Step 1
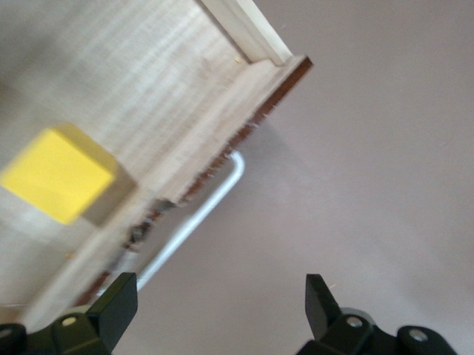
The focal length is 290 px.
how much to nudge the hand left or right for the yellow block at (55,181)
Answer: Left 4.3 inches
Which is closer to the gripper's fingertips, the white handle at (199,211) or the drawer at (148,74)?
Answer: The white handle
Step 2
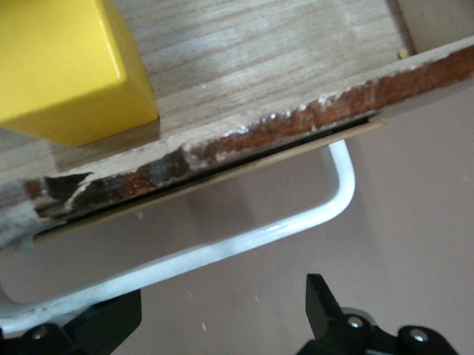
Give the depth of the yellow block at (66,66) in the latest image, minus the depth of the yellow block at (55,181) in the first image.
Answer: -3.1 inches
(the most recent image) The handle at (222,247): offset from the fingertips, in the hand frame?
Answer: Right 0.1 inches, up 1.3 inches and back 1.1 inches
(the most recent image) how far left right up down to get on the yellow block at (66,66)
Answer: Left 2.1 inches and up 4.3 inches
